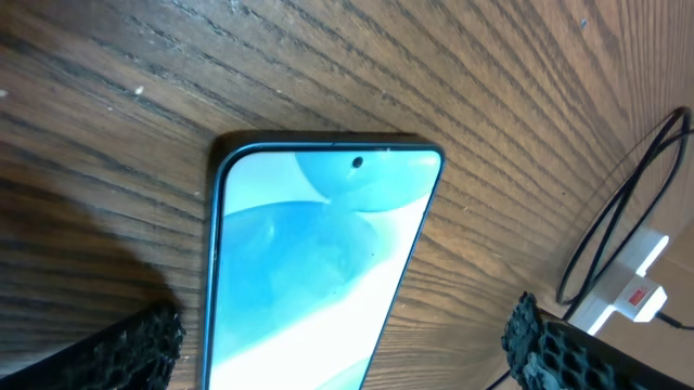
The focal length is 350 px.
Input: Straight-line distance, the point at (82, 167) to the point at (394, 340)?
A. 472 mm
B. 161 mm
C. 94 mm
D. 276 mm
Output: B. 161 mm
Input: Straight-line distance, the point at (655, 124) to the point at (102, 101)?
A. 579 mm
B. 978 mm
C. 203 mm
D. 343 mm
Output: D. 343 mm
Input: Straight-line distance, the point at (392, 222) to the point at (446, 276)?
A. 82 mm
B. 43 mm
Output: A. 82 mm
Input: Work out which of the point at (392, 222) and the point at (394, 340) is closer to the camera.
A. the point at (392, 222)
B. the point at (394, 340)
Output: A. the point at (392, 222)
Input: If you measured from the camera, would the point at (446, 276) or the point at (82, 167) be closer?
A. the point at (446, 276)
B. the point at (82, 167)
Output: B. the point at (82, 167)
Input: What depth would a depth sensor at the camera report for the point at (429, 73)?
A. 522 mm
B. 49 mm
C. 238 mm
D. 108 mm
Output: D. 108 mm
